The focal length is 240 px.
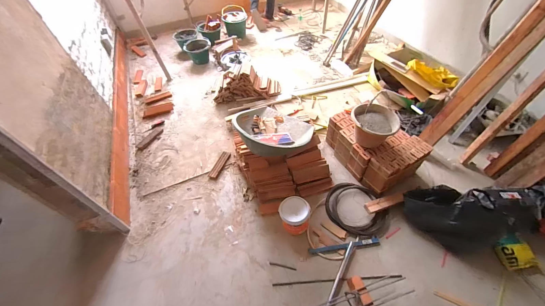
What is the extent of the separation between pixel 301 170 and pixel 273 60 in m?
1.363

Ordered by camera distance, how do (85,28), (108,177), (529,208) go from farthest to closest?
1. (85,28)
2. (108,177)
3. (529,208)

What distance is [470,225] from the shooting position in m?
1.115

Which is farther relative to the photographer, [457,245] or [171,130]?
[171,130]

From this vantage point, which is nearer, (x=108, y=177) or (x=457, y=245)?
(x=457, y=245)

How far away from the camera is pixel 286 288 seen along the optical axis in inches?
45.07

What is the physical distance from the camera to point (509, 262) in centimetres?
112.5

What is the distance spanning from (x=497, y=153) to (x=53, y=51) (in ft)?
8.377

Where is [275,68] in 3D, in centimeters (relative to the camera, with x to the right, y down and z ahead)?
(2.7, -78.7, 222.8)

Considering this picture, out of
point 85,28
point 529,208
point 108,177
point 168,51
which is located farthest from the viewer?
point 168,51

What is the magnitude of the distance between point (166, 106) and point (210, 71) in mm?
553

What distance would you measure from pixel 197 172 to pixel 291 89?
104.3 centimetres

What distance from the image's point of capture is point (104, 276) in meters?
1.234

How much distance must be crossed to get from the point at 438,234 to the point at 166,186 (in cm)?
156.3

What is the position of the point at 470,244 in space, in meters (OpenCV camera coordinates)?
(0.936, 0.435, 1.132)

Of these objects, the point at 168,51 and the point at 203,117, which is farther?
the point at 168,51

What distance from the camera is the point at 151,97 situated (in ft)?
6.828

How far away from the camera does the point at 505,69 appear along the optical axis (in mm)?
1161

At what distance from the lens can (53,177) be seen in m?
0.960

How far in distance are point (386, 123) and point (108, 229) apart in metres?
1.602

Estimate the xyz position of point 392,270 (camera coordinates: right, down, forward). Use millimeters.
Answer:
(602, 590, 1201)

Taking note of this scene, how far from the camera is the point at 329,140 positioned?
63.67 inches

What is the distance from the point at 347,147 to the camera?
146.1 centimetres
